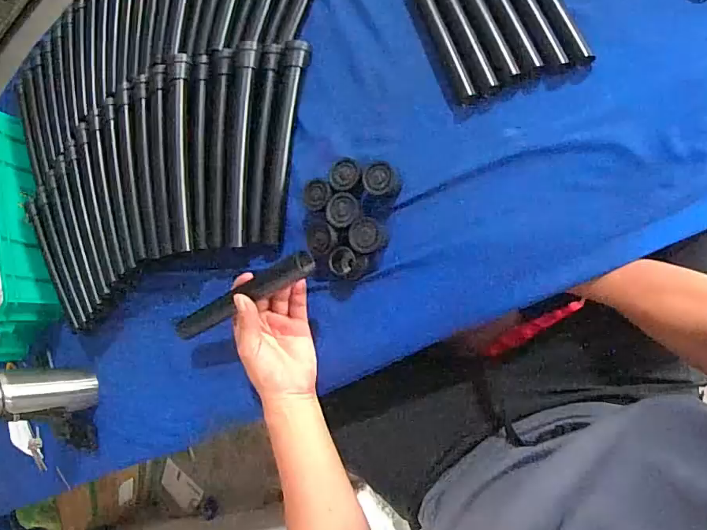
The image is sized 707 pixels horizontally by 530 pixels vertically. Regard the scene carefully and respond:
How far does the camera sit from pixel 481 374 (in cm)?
53.5

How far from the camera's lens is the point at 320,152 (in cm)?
53.3

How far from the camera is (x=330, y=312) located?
0.515m

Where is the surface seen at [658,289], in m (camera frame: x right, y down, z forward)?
(0.261, 0.026, 0.358)

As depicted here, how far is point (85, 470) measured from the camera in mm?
750

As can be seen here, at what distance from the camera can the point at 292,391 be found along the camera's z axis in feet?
1.591

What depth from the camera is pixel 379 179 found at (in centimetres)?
47.5

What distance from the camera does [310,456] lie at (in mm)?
463

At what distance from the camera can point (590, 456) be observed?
306mm

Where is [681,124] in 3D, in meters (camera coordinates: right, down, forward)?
(0.310, -0.133, 0.370)

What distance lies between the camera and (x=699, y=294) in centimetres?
32.3
